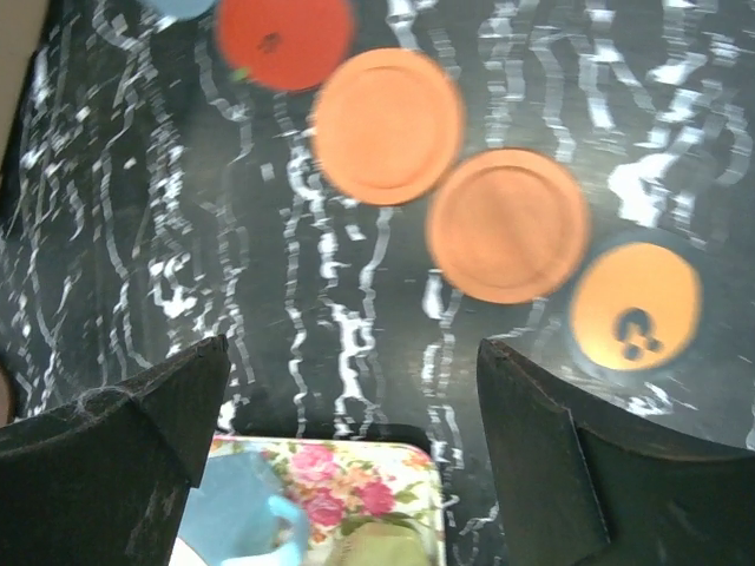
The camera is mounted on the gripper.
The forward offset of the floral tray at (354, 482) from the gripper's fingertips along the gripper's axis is 1.6in.
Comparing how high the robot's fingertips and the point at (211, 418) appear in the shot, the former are higher.
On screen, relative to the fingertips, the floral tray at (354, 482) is lower.
